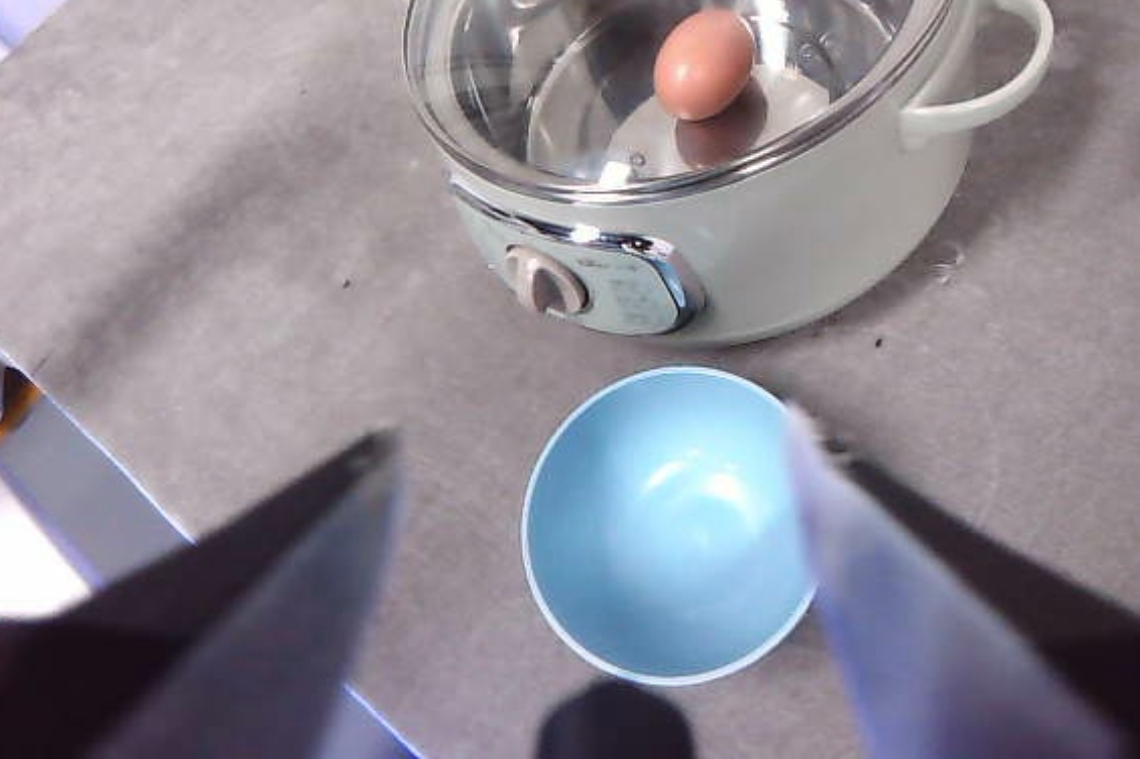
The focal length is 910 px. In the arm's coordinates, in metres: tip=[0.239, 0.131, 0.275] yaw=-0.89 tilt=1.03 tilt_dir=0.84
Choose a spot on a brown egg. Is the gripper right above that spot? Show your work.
Brown egg: pixel (709, 63)
Going straight down, the gripper lands at: (774, 752)
Error right in the image ~ 0.008 m, ignoring height (the point only appears left of the landing spot because of the viewpoint)
Error up in the image ~ 0.267 m
Image right, in the arm's axes = (cos(yaw), sin(yaw)) = (cos(-0.89), sin(-0.89)) = (0.629, -0.777)
Image up, in the arm's axes = (-sin(yaw), cos(yaw)) = (0.777, 0.629)
Move = error right * image right + error up * image up = 0.008 * (0.629, -0.777) + 0.267 * (0.777, 0.629) = (0.212, 0.162) m
Target = tip + move = (0.239, 0.131) + (0.212, 0.162) = (0.451, 0.293) m
Length of the move = sqrt(0.212**2 + 0.162**2) = 0.267 m
Lined up (within 0.02 m)? 0.267 >= 0.02, so no
